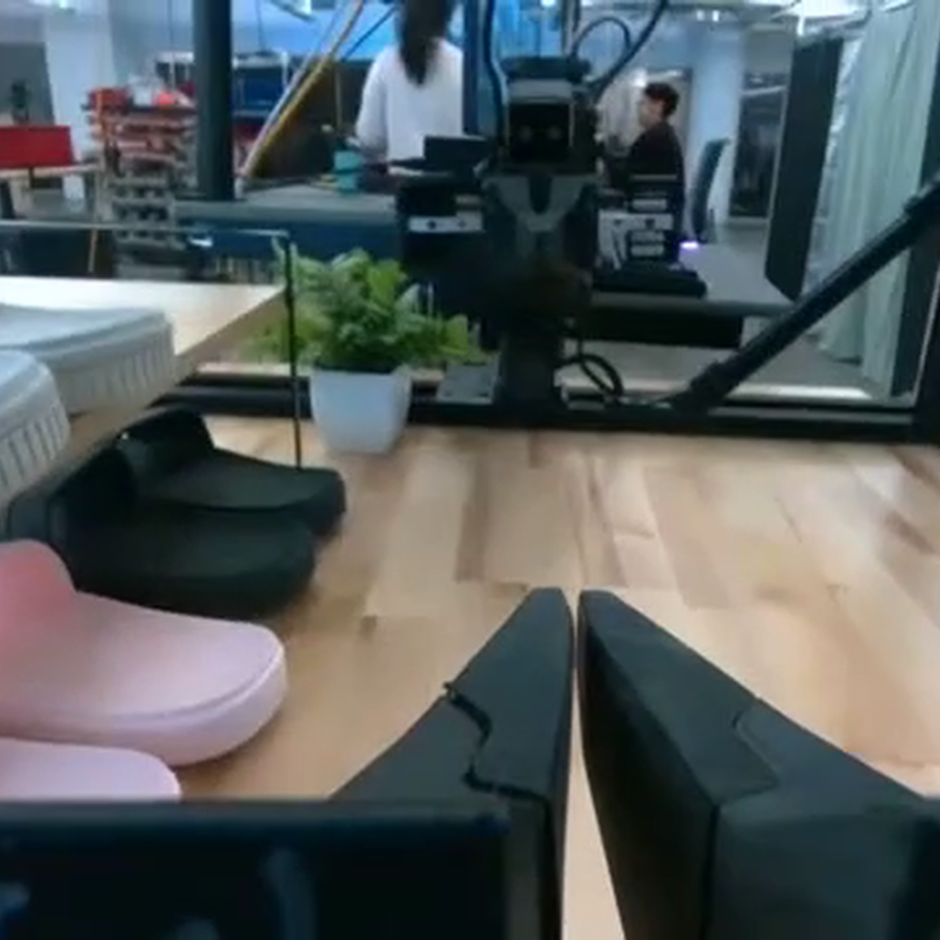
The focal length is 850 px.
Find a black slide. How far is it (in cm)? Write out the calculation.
Location: (194, 473)
Edges: (118, 443), (343, 489)
Span in pixels = sqrt((343 - 118)**2 + (489 - 443)**2) = 230 px
True span ~ 15.3 cm
Depth = focal length * true span / span in pixels = 850 * 15.3 / 230 = 56.5 cm
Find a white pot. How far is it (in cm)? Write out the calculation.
Location: (359, 400)
Edges: (361, 374), (361, 453)
Span in pixels = 453 - 374 = 79 px
True span ~ 6.6 cm
Depth = focal length * true span / span in pixels = 850 * 6.6 / 79 = 71.0 cm
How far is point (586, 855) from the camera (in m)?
0.33
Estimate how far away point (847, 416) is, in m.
0.77
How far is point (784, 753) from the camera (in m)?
0.06
